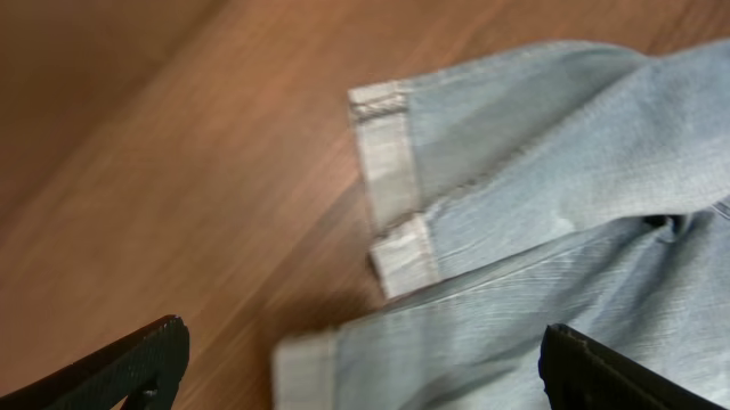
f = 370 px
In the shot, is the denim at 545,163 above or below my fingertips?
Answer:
Above.
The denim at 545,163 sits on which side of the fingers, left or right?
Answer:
Right.
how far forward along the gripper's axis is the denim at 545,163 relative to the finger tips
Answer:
0.174 m.
